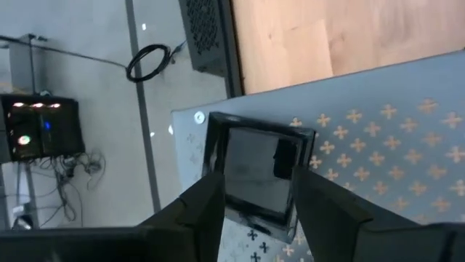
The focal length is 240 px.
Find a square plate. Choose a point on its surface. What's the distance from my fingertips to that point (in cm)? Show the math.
Where the fingertips would meet: pixel (256, 174), depth ≈ 11.0 cm
Square plate: pixel (254, 175), depth ≈ 14.0 cm
Ahead = object depth - fingertip depth = 14.0 - 11.0 = 3.0 cm
Right of the fingertips ≈ 0.2 cm
Down from the fingertips ≈ 0.6 cm
Straight-line distance = sqrt(ahead^2 + right^2 + down^2) = sqrt(3.0^2 + 0.2^2 + 0.6^2) = 3.1 cm
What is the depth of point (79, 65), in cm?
191.0
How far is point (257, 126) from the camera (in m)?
0.141
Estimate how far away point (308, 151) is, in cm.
13.1
